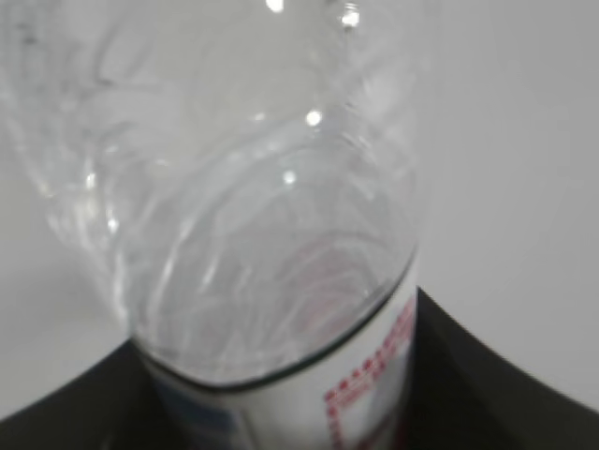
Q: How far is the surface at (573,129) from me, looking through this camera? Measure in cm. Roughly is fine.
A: 30 centimeters from the camera.
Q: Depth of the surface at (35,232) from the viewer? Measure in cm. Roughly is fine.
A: Close to 21 centimeters.
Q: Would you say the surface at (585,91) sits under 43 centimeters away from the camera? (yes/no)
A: yes
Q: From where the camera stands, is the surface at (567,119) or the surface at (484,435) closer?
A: I'd say the surface at (484,435).
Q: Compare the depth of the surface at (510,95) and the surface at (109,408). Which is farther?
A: The surface at (510,95).
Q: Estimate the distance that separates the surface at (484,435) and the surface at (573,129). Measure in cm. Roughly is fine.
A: About 30 centimeters, straight-line.
